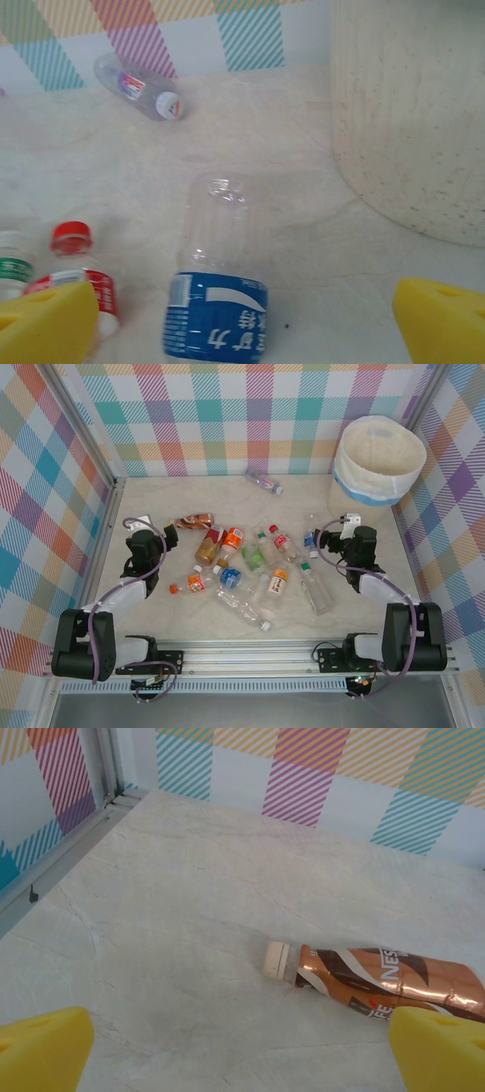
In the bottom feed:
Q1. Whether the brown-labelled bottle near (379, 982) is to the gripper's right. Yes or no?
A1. yes

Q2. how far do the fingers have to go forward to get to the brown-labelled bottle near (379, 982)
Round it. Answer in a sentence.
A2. The fingertips would draw even with the brown-labelled bottle near (379, 982) after a forward move of 11 centimetres.

